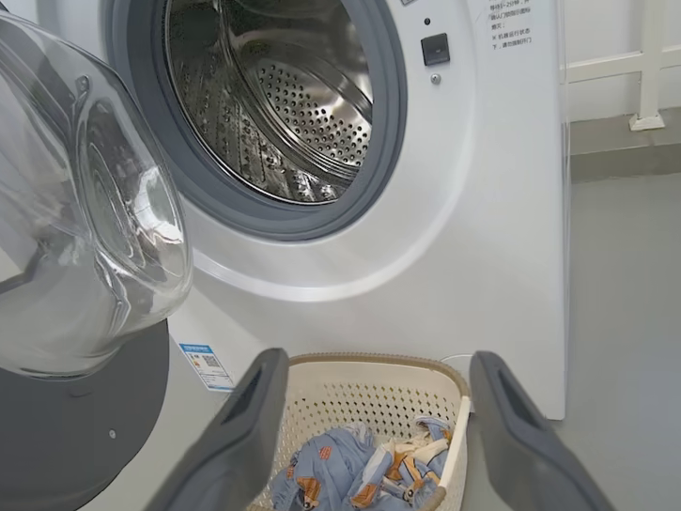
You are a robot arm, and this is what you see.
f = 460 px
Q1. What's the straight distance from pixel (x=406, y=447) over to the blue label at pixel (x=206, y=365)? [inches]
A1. approx. 15.3 in

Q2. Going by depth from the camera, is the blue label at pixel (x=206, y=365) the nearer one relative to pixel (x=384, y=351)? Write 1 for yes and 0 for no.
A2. 0

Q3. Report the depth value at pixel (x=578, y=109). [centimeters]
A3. approx. 112.5 cm

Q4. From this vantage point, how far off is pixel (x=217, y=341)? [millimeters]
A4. approx. 707 mm

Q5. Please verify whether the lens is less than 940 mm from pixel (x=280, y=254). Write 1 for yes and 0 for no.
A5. 1

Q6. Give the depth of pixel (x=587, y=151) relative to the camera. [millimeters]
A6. approx. 1061 mm

